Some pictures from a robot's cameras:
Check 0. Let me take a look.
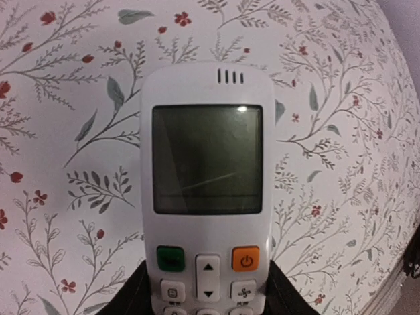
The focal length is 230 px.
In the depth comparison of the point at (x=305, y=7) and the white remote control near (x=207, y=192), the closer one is the white remote control near (x=207, y=192).
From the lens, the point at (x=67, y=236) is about 6 inches away.
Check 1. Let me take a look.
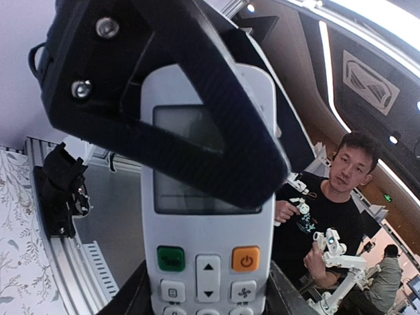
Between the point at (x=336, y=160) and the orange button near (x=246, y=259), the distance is 38 inches.
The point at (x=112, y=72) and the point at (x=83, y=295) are 17 inches apart.
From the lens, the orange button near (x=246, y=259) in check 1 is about 3 inches away.
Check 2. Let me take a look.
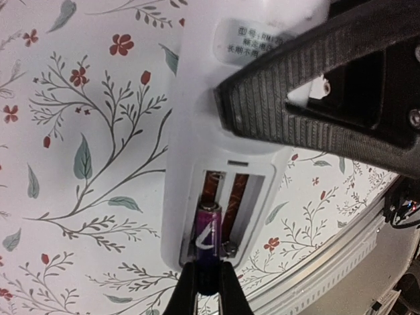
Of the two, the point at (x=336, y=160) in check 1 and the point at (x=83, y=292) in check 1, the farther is the point at (x=336, y=160) in check 1.
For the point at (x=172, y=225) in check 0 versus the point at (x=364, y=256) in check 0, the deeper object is the point at (x=364, y=256) in check 0.
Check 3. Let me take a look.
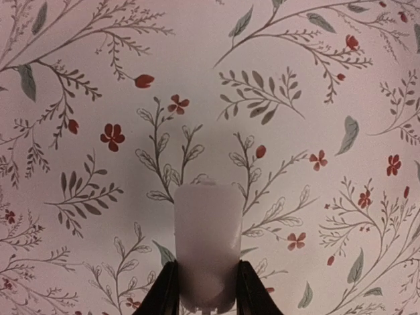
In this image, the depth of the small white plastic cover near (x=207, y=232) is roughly 4 inches.
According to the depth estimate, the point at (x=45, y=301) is 6 inches from the camera.
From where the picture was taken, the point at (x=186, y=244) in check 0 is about 3 inches away.
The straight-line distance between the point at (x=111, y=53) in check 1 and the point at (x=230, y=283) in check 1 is 3 inches.
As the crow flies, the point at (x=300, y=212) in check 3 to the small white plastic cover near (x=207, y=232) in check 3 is 3 inches.
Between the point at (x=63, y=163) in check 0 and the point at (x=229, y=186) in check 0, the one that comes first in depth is the point at (x=229, y=186) in check 0.
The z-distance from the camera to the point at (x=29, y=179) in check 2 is 5 inches.
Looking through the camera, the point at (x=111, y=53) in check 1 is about 2 inches away.
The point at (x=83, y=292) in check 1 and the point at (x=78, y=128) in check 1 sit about 16 inches from each other.
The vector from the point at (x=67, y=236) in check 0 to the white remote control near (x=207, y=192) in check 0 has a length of 6 inches.
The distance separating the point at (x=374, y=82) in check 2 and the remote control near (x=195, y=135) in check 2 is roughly 3 inches.
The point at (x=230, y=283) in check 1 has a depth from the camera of 3 inches.
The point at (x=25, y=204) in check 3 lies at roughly 5 inches from the camera.
